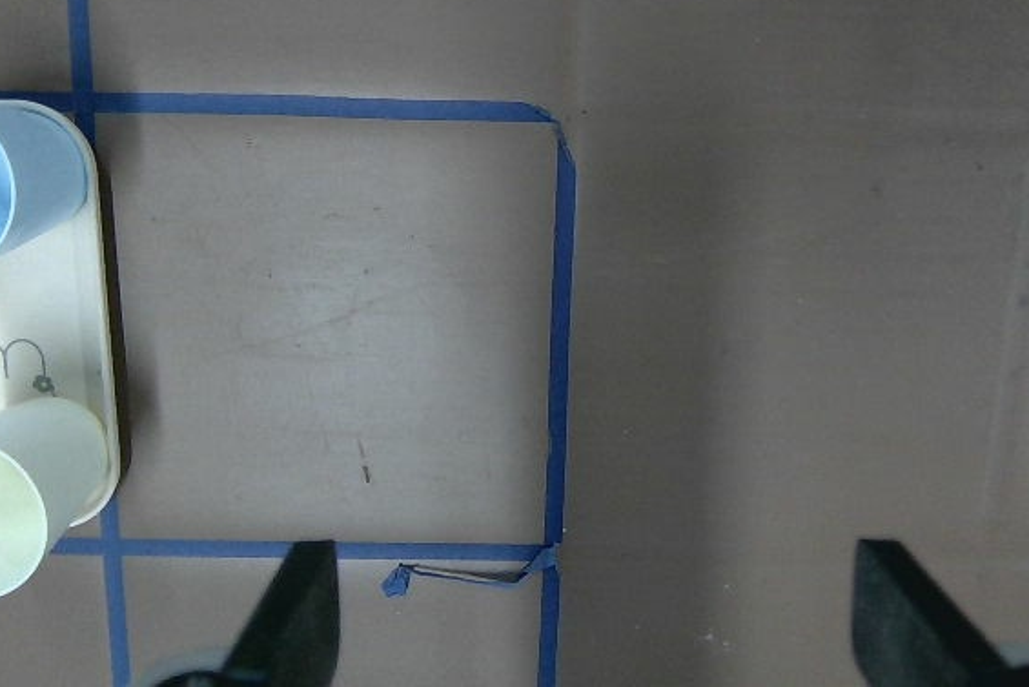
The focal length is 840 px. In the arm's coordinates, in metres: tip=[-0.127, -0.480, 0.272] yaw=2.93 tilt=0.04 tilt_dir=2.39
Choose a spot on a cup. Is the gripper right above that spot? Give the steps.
Cup: at (30, 463)
Spot straight below the gripper: (549, 293)
Gap right in the image ≈ -0.231 m
Gap up in the image ≈ -0.058 m
Image right, in the arm's axes = (cos(yaw), sin(yaw)) = (cos(2.93), sin(2.93)) = (-0.978, 0.210)
Image up, in the arm's axes = (-sin(yaw), cos(yaw)) = (-0.210, -0.978)
Move = gap right * image right + gap up * image up = -0.231 * (-0.978, 0.210) + (-0.058) * (-0.210, -0.978) = (0.238, 0.008) m
Goal = tip + move = (-0.127, -0.480) + (0.238, 0.008) = (0.111, -0.472) m
Distance to move = sqrt(0.238^2 + 0.008^2) = 0.238 m
Lined up (within 0.02 m)? 0.238 >= 0.02, so no
